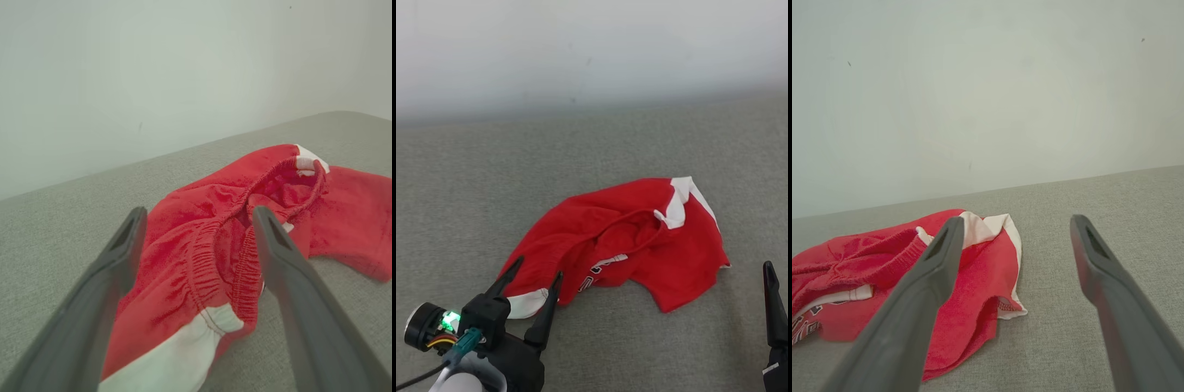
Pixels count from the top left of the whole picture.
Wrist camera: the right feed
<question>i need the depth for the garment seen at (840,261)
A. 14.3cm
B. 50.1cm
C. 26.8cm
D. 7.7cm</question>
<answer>C</answer>
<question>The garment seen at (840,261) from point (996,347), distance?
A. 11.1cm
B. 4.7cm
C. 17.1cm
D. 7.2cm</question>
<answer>C</answer>
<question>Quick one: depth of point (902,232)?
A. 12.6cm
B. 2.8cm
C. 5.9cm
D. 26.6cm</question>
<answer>D</answer>
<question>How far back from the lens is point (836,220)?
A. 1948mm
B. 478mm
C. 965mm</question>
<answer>B</answer>
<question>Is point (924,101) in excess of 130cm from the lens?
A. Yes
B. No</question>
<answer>B</answer>
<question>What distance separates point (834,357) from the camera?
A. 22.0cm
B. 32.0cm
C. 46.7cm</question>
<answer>A</answer>
